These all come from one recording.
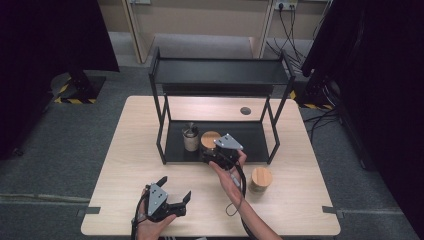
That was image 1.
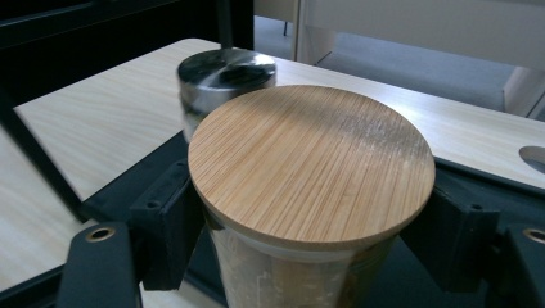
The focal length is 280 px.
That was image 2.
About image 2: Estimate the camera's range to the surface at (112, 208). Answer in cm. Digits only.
24.1
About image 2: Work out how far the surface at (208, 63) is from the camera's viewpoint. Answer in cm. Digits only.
20.0
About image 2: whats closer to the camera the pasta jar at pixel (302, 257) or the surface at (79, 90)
pasta jar at pixel (302, 257)
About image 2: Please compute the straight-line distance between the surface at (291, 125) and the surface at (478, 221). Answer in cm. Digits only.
5.3
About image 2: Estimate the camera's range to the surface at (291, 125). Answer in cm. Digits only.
8.5
